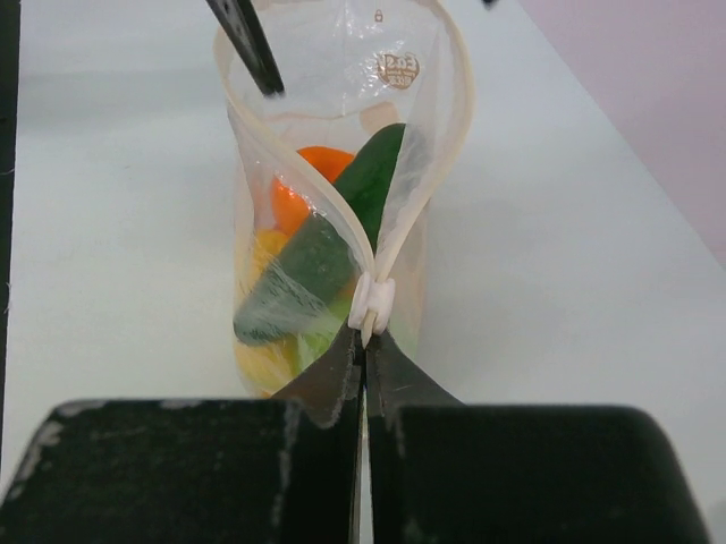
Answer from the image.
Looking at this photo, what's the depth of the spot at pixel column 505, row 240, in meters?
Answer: 0.464 m
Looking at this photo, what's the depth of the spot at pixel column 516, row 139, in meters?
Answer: 0.545 m
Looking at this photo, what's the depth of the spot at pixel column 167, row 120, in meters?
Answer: 0.473 m
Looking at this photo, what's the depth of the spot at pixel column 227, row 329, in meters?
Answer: 0.372 m
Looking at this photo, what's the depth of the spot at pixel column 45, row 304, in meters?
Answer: 0.355 m
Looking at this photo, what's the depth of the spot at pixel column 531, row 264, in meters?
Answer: 0.454 m
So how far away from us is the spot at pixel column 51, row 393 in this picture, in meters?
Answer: 0.323 m
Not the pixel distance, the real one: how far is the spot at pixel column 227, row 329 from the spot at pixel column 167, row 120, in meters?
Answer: 0.253 m
